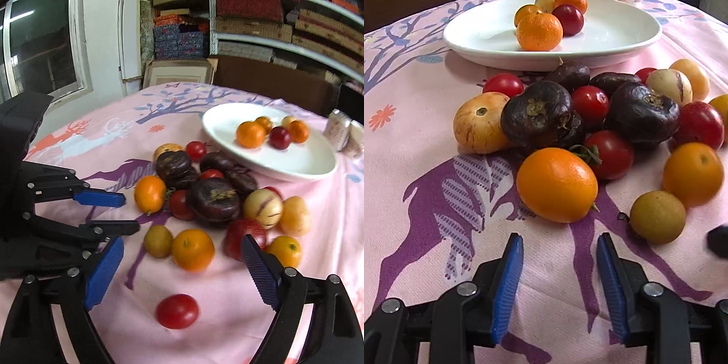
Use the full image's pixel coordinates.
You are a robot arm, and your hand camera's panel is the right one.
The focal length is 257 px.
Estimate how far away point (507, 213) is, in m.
0.141
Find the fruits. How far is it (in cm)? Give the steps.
Location: (596, 137)
Edge pixels: (596, 132), (623, 176)
Size in pixels = sqrt((623 - 596)^2 + (176 - 132)^2) = 52 px
True size: about 2.9 cm
Distance = focal length * true size / size in pixels = 257 * 2.9 / 52 = 14.3 cm
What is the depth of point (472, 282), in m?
0.081
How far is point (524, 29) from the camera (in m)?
0.217
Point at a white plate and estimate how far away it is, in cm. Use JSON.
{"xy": [480, 33], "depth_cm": 27.9}
